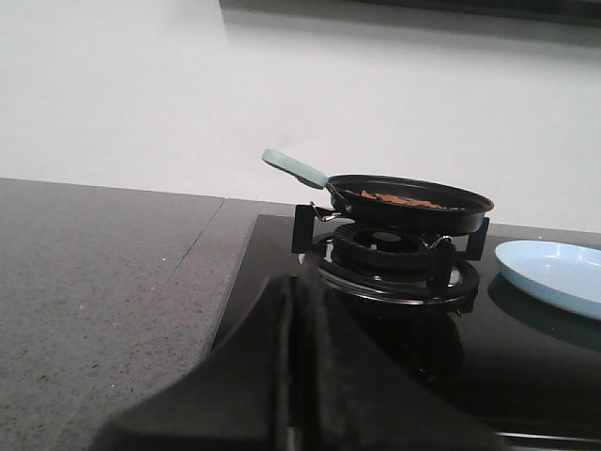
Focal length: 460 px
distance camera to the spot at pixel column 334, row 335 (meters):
0.09
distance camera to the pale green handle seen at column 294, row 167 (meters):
0.40
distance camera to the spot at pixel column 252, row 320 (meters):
0.10
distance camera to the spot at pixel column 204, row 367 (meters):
0.07
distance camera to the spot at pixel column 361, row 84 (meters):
0.71
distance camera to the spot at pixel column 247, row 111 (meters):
0.72
